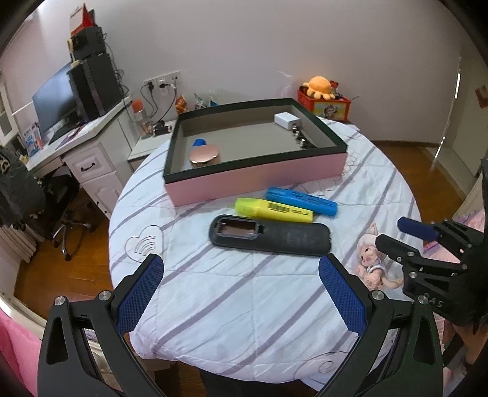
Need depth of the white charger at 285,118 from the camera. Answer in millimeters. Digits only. 385
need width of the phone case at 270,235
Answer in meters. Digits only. 0.040
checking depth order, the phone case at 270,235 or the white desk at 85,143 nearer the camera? phone case
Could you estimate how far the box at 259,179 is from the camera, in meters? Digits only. 0.265
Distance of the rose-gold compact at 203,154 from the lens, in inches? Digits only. 10.3
